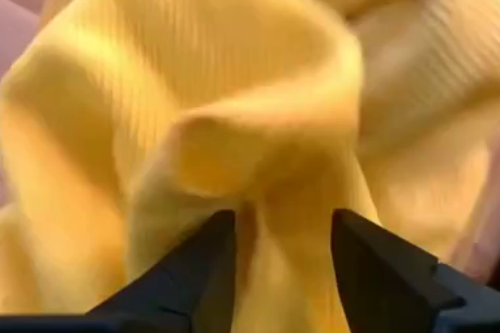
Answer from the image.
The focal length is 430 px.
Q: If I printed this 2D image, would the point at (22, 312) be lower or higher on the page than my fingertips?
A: lower
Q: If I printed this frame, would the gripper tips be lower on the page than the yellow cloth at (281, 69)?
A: yes
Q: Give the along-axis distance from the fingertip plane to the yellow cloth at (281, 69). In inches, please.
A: 0.8 inches
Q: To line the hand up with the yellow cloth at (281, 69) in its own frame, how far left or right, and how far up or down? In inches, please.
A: left by 0.1 inches, then up by 1.5 inches
